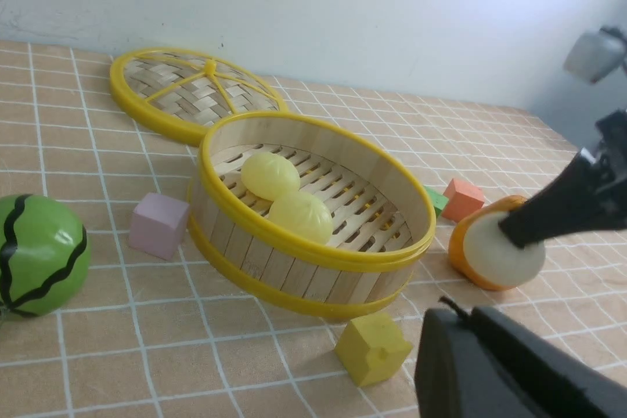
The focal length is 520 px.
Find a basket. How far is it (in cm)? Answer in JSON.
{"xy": [337, 280], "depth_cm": 39.3}
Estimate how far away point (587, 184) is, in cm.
34.6
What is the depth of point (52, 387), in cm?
30.3
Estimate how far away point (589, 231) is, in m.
0.351
